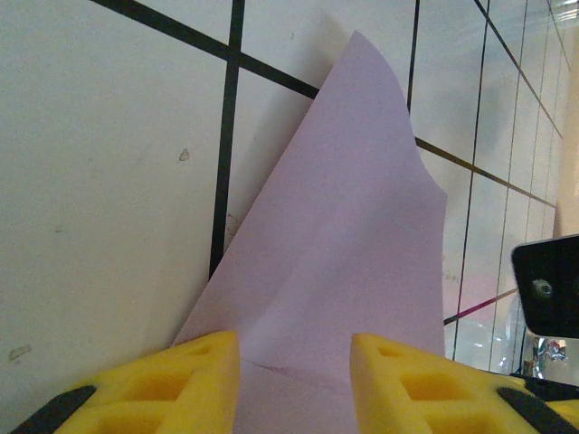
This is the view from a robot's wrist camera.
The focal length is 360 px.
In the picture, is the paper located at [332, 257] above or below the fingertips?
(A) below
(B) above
(B) above
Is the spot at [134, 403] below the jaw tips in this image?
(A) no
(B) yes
(B) yes
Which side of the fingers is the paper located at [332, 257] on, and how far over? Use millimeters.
14 mm to the right.
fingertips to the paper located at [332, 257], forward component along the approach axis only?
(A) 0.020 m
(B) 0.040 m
(B) 0.040 m
